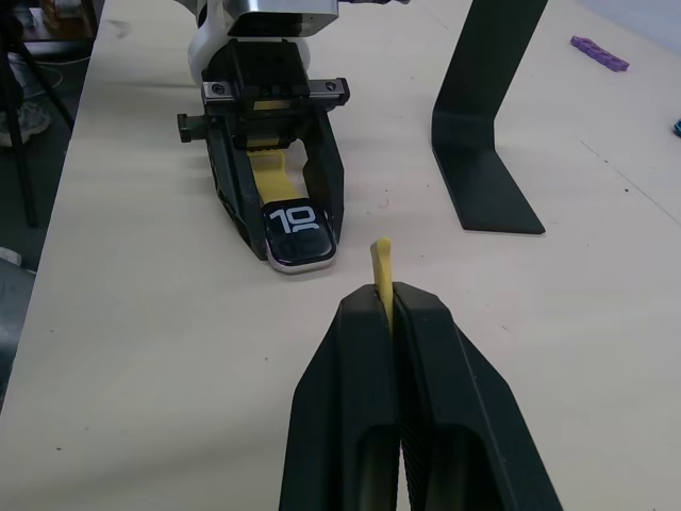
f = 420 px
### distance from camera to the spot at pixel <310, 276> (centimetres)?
20.5

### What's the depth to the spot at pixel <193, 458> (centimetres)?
14.0

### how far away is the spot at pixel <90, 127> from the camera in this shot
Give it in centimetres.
26.3

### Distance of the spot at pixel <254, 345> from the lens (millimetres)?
173

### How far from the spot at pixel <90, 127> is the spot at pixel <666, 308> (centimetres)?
35.7

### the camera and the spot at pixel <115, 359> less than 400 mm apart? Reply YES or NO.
YES.

